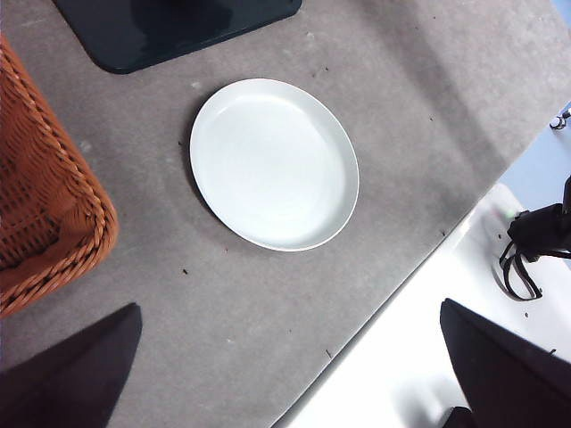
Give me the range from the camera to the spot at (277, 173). about 0.421 meters
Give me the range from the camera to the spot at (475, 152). about 0.578 meters
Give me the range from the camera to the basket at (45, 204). about 0.310 meters
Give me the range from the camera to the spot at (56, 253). about 0.287 meters
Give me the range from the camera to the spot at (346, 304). about 0.419 meters
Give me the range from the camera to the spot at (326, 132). about 0.457 meters
